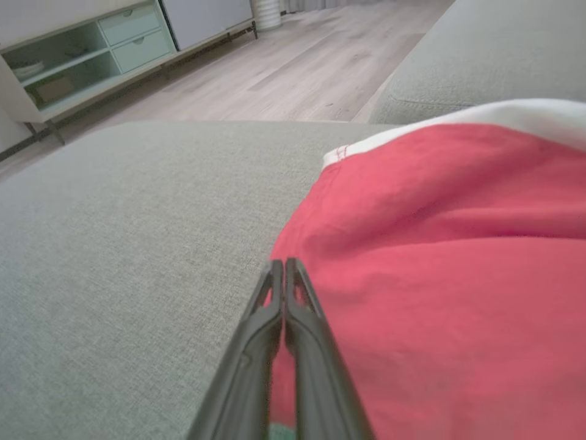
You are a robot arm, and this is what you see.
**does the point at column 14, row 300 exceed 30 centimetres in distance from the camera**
no

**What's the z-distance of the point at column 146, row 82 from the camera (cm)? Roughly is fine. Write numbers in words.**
two hundred thirty-two centimetres

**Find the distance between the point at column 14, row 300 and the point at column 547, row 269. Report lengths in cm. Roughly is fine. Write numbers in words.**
twenty-nine centimetres

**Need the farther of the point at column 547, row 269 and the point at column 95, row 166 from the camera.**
the point at column 95, row 166

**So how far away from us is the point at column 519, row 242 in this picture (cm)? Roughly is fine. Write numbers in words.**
eleven centimetres

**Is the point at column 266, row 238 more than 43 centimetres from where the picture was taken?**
no

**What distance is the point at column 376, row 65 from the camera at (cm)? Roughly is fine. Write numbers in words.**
one hundred sixty-one centimetres

